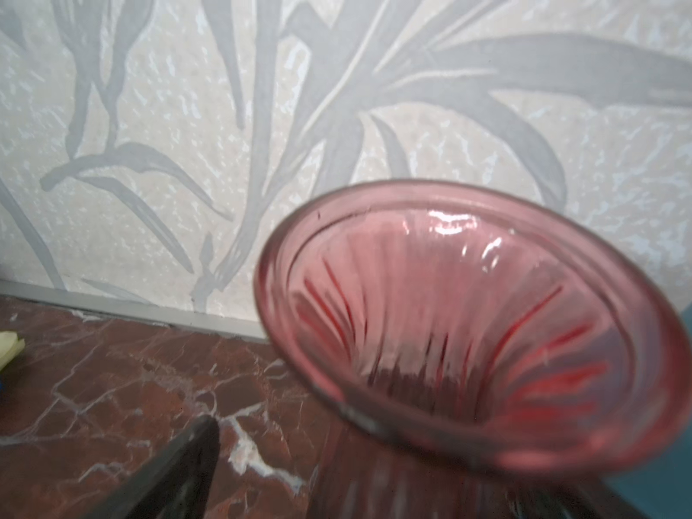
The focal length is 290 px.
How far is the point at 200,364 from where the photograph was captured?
0.303 m

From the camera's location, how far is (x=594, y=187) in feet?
0.717

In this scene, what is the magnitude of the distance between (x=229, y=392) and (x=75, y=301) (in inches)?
10.94

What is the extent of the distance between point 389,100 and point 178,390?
30.3 cm

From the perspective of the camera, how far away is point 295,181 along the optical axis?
269 millimetres

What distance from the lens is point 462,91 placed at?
206 millimetres

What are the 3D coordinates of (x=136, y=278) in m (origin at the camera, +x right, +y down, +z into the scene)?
(-0.261, 0.023, 0.378)

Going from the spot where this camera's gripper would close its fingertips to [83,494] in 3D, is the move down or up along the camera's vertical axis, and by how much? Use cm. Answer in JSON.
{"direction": "down", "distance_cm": 10.9}

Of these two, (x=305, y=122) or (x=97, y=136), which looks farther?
(x=97, y=136)

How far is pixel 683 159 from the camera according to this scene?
19.7 cm

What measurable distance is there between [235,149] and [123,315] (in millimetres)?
259

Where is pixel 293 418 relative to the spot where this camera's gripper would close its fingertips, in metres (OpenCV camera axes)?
(-0.049, 0.081, 0.167)

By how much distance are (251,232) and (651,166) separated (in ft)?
1.117

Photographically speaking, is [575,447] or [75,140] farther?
[75,140]

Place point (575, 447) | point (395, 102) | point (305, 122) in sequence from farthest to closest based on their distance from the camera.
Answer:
point (305, 122)
point (395, 102)
point (575, 447)

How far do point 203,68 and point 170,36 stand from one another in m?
0.028

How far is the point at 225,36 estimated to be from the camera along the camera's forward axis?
0.718 ft

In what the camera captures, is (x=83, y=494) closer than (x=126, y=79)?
Yes

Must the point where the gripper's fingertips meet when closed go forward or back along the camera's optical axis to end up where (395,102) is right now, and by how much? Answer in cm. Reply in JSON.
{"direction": "forward", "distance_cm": 12.4}

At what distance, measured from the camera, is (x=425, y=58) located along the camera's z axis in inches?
7.88

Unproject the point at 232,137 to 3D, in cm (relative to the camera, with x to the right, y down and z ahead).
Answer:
(-9.8, -9.9, 25.9)

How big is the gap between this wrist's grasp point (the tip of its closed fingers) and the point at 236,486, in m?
0.188

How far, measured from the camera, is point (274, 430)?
0.829 feet

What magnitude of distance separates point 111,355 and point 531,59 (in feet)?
1.448

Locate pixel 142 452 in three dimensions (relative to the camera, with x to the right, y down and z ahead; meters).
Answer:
(-0.163, 0.145, 0.241)

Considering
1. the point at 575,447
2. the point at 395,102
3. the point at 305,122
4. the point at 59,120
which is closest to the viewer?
the point at 575,447

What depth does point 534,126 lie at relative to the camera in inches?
8.14
